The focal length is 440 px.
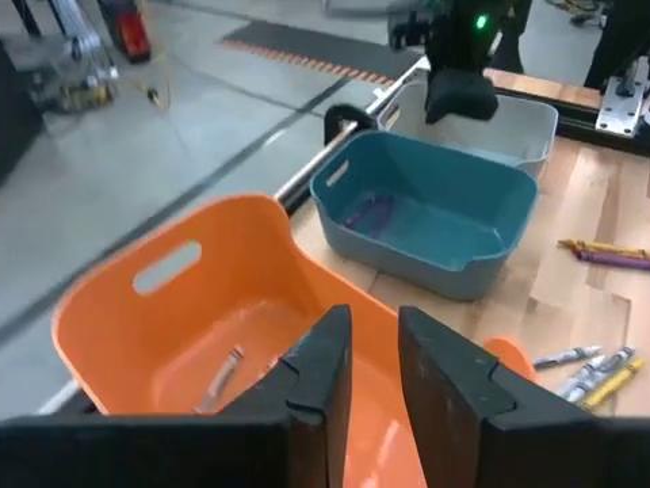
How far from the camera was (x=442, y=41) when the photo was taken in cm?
43.0

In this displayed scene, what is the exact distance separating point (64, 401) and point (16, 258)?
167.7 centimetres

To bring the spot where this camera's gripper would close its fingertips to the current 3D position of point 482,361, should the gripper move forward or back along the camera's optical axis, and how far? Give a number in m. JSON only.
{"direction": "back", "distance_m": 0.035}

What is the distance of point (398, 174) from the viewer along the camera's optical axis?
518mm

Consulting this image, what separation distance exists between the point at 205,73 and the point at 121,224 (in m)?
1.451

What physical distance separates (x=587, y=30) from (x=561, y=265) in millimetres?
3561

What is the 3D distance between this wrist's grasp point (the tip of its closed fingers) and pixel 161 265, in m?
0.288

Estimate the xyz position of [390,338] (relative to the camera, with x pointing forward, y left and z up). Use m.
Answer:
(0.338, -0.051, -0.073)

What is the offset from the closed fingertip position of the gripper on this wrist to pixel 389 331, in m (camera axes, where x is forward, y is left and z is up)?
(0.225, -0.037, -0.047)

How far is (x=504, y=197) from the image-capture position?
1.502ft

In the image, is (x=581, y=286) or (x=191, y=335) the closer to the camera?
(x=191, y=335)

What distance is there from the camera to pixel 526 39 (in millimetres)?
3056

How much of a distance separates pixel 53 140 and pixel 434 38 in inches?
97.42

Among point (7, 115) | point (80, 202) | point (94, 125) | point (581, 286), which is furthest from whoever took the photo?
point (94, 125)

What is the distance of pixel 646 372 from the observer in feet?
1.186

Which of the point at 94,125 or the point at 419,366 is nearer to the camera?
the point at 419,366

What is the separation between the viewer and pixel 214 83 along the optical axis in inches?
108.03

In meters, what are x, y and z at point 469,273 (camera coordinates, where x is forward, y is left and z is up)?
(0.377, -0.125, -0.025)

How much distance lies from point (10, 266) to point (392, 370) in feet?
5.964

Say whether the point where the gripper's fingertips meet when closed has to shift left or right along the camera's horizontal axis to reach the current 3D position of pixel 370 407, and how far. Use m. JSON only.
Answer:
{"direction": "right", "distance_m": 0.024}

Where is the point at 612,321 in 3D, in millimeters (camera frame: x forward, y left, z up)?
(399, -269, -73)

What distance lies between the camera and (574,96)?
2.299ft

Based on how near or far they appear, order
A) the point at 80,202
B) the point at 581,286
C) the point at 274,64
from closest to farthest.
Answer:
the point at 581,286
the point at 80,202
the point at 274,64

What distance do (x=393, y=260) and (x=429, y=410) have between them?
34.5 cm

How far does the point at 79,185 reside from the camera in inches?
80.27

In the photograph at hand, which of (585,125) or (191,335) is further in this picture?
(585,125)

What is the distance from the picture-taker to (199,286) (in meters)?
0.377
